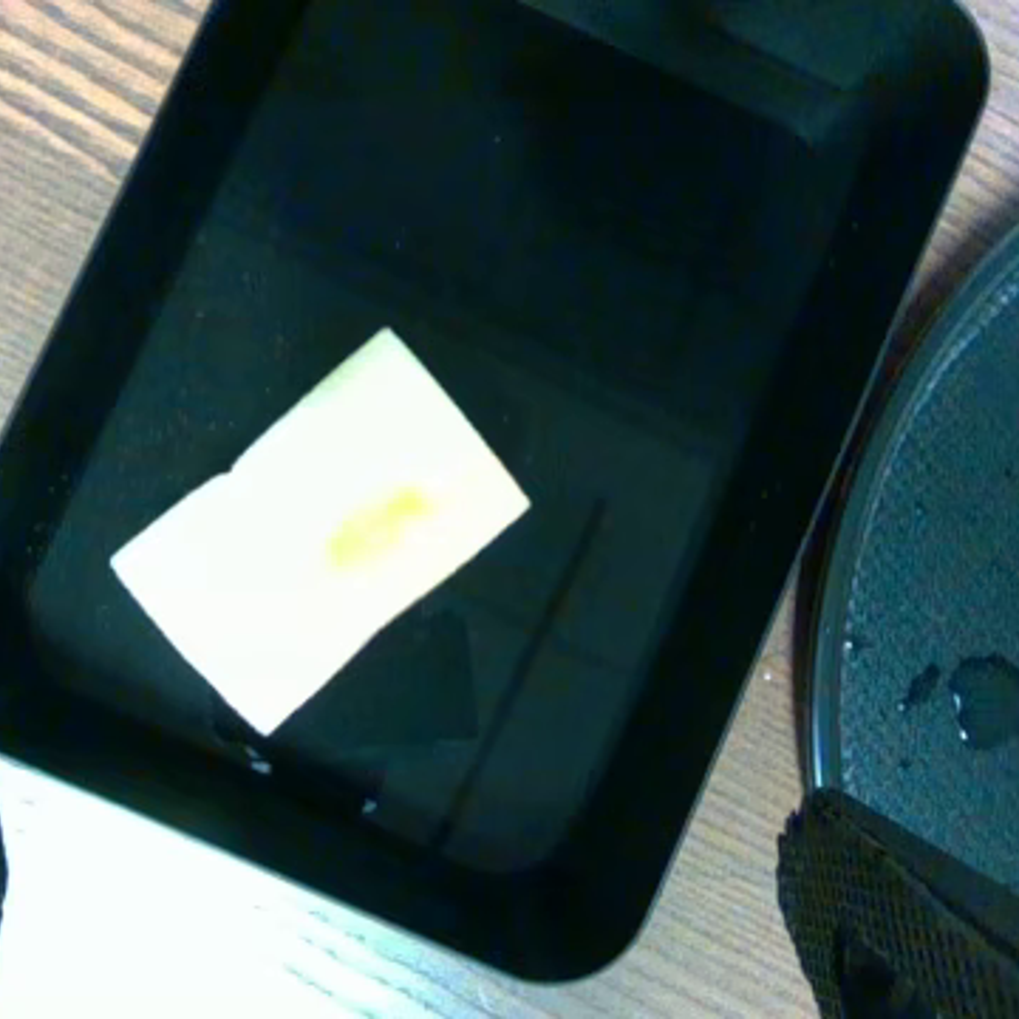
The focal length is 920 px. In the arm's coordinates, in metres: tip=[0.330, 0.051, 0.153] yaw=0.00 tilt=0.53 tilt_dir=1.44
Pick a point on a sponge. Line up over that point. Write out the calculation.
Sponge: pixel (324, 530)
Spot straight below the gripper: (345, 672)
Gap right in the picture ≈ -0.006 m
Gap up in the picture ≈ 0.038 m
Picture right, in the arm's axes = (cos(yaw), sin(yaw)) = (cos(0.00), sin(0.00)) = (1.000, 0.000)
Picture up, in the arm's axes = (-sin(yaw), cos(yaw)) = (0.000, 1.000)
Move = gap right × picture right + gap up × picture up = -0.006 × (1.000, 0.000) + 0.038 × (0.000, 1.000) = (-0.006, 0.038) m
Target = tip + move = (0.330, 0.051) + (-0.006, 0.038) = (0.324, 0.089) m
Distance to move = √((-0.006)² + 0.038²) = 0.038 m
Already lined up (within 0.02 m)? 0.038 ≥ 0.02, so no
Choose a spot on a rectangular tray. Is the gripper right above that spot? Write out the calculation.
Rectangular tray: pixel (842, 230)
Spot straight below the gripper: (345, 672)
Gap right in the picture ≈ 0.144 m
Gap up in the picture ≈ 0.129 m
Picture right, in the arm's axes = (cos(yaw), sin(yaw)) = (cos(0.00), sin(0.00)) = (1.000, 0.000)
Picture up, in the arm's axes = (-sin(yaw), cos(yaw)) = (0.000, 1.000)
Move = gap right × picture right + gap up × picture up = 0.144 × (1.000, 0.000) + 0.129 × (0.000, 1.000) = (0.144, 0.129) m
Target = tip + move = (0.330, 0.051) + (0.144, 0.129) = (0.474, 0.180) m
Distance to move = √(0.144² + 0.129²) = 0.193 m
Lined up (within 0.02 m)? 0.193 ≥ 0.02, so no
